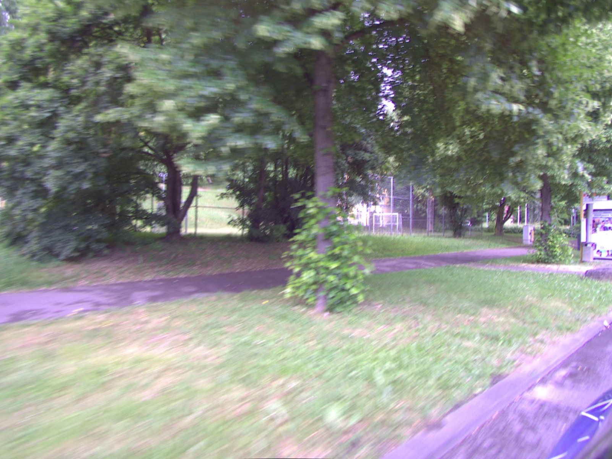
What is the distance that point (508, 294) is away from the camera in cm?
741

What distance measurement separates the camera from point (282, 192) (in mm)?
15396

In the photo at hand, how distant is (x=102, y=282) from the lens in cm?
878

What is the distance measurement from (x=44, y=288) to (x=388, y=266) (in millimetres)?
10010

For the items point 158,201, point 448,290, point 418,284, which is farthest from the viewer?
point 158,201

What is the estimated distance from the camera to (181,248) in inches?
479

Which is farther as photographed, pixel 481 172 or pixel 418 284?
pixel 418 284

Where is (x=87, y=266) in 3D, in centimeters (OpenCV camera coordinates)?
(-573, 94, 973)

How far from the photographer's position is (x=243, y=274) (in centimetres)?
1047

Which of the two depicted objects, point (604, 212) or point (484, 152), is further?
point (604, 212)

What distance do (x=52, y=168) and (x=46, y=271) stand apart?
2.43m

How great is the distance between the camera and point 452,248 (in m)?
20.8

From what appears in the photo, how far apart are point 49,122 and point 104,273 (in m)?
4.16

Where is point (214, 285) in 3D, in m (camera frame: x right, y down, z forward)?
(-2.11, 1.24, 8.66)

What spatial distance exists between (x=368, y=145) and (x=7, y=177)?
1098cm

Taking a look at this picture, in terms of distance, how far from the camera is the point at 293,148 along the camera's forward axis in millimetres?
9794

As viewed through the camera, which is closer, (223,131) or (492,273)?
(223,131)

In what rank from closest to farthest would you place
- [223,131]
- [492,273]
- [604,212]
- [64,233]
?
[223,131], [64,233], [492,273], [604,212]

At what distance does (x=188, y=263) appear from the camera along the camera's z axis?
37.5 feet

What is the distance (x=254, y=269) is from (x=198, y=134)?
287 inches

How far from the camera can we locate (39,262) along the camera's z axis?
9442 millimetres

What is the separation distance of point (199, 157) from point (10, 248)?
8.71m

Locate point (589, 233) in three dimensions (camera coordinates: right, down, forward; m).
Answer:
(11.35, 0.15, 15.80)
